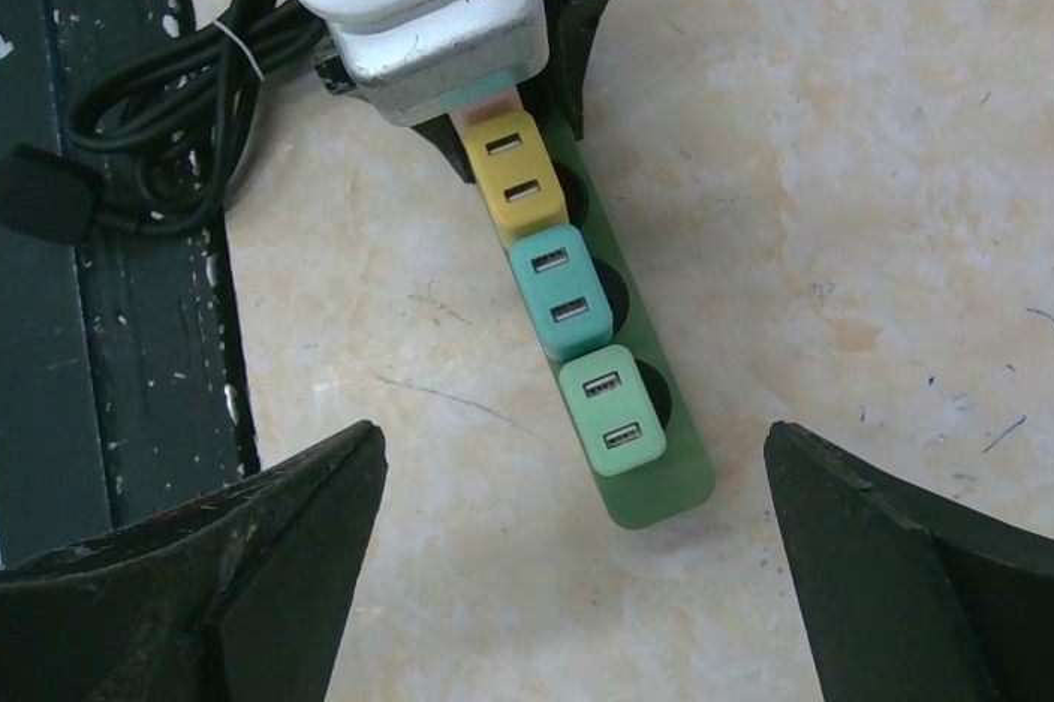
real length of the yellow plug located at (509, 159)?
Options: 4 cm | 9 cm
4 cm

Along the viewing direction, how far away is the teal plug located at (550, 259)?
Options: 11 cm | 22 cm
22 cm

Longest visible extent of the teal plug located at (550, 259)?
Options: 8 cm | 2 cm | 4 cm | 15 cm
4 cm

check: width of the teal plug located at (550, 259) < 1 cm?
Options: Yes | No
No

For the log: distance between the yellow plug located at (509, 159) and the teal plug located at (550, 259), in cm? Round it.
4 cm

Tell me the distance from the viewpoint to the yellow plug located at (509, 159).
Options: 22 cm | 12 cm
22 cm

